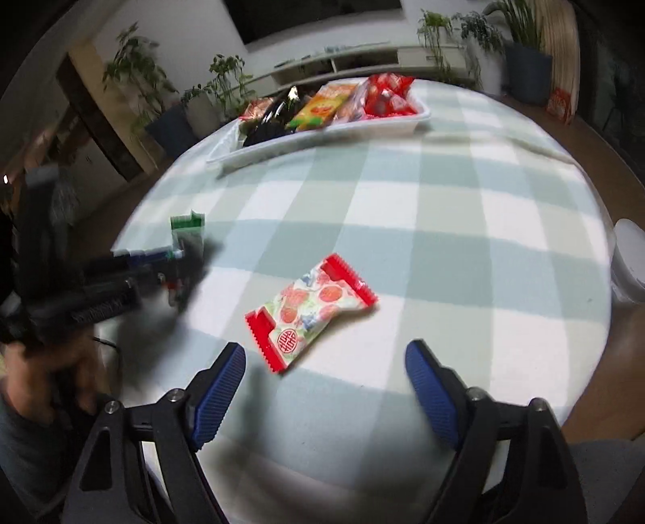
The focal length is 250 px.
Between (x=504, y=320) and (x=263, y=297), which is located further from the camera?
(x=263, y=297)

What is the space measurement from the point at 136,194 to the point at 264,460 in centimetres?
292.8

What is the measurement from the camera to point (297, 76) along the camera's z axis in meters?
1.520

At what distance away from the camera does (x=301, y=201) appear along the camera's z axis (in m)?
0.215

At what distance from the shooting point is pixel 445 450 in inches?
3.38

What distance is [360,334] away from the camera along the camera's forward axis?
133mm

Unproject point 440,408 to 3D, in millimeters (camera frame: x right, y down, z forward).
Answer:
(41, 46, 72)

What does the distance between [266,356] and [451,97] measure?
1.518 feet

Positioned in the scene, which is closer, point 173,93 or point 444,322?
point 444,322

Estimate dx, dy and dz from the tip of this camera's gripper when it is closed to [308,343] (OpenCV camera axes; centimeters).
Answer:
(-0.9, -0.1, 0.5)

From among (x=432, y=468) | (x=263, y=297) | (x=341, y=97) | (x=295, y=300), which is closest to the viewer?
(x=432, y=468)

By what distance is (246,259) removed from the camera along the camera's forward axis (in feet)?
0.632

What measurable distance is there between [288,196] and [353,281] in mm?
129

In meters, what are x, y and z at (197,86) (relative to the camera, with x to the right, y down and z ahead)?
(-1.144, -1.749, 1.526)

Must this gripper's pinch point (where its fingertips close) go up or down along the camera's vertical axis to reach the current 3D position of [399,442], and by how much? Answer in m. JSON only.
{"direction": "down", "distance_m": 0.041}

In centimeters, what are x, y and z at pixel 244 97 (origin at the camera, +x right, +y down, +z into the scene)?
(-64.7, -149.7, 157.8)

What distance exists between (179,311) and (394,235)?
0.598 feet

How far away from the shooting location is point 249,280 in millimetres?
178

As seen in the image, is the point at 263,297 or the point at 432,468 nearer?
the point at 432,468

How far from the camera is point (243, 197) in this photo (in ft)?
0.829

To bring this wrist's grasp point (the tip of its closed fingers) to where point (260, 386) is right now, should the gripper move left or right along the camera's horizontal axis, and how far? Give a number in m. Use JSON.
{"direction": "left", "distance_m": 0.037}

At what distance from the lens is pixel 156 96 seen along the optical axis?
1498 millimetres

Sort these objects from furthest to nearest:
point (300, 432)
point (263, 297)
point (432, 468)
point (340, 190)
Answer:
point (340, 190), point (263, 297), point (300, 432), point (432, 468)

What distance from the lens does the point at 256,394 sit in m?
0.128

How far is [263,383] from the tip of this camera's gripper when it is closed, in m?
0.043

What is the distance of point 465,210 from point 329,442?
0.586 ft

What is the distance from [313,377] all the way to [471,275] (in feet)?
0.363
